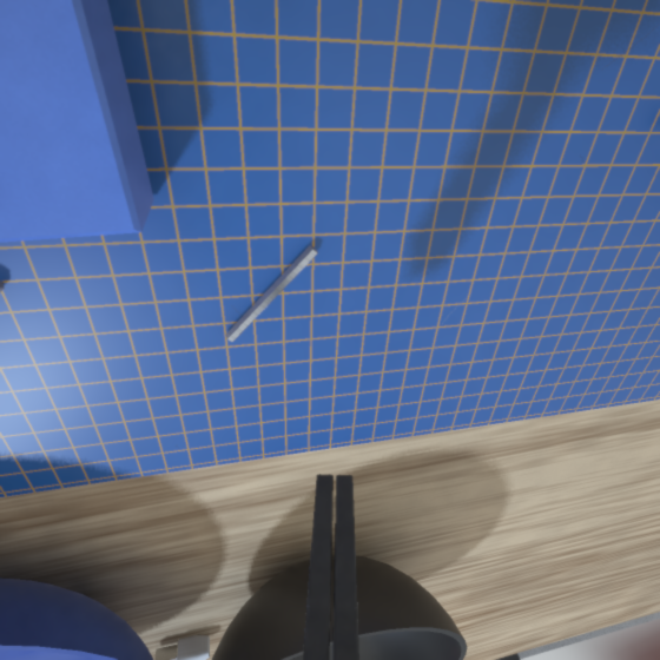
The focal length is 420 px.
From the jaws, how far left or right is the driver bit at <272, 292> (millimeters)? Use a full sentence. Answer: The sideways correction needed to align the end effector with the driver bit at <272, 292> is 19 millimeters to the left.
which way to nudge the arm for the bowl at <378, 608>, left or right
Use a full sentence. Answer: From the hand's current position, the bowl at <378, 608> is to the right.
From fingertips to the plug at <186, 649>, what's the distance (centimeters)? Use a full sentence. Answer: The distance from the fingertips to the plug at <186, 649> is 20.9 centimeters.
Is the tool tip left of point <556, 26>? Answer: Yes.
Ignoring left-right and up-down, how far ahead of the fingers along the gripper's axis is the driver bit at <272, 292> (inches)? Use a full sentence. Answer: Ignoring sideways offset, the driver bit at <272, 292> is ahead of the fingertips along the gripper's axis by 1.4 inches.
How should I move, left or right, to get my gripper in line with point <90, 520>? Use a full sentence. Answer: To line up with point <90, 520>, the gripper must shift left.
